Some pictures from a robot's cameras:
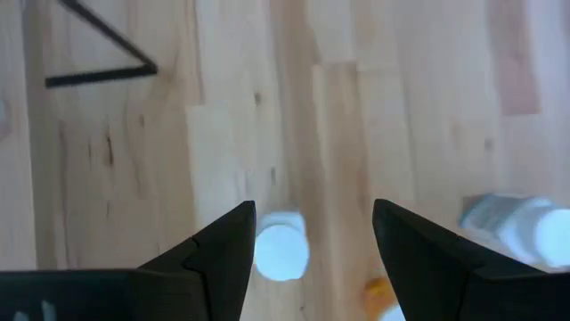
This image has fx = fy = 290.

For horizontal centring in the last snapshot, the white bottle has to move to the left.
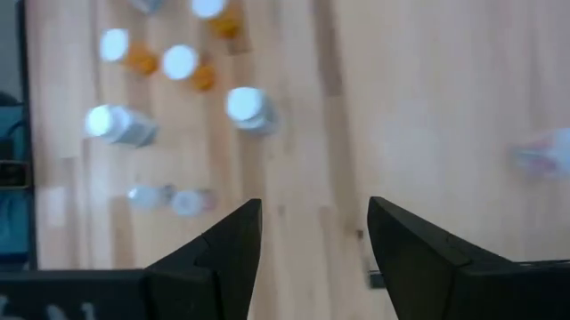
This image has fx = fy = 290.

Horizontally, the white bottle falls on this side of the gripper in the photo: left
